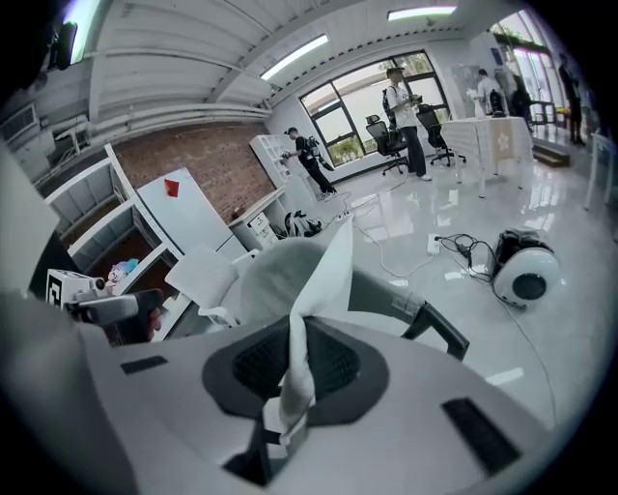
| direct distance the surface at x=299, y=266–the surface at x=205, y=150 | 2.52 metres |
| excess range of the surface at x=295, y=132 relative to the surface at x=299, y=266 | 1.98 metres |
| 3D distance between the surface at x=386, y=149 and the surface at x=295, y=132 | 1.66 metres |
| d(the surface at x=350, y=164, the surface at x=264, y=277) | 3.69 metres |
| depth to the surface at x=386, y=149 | 2.06 metres |
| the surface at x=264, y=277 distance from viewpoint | 0.33 metres |
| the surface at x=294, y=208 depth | 2.47 metres |
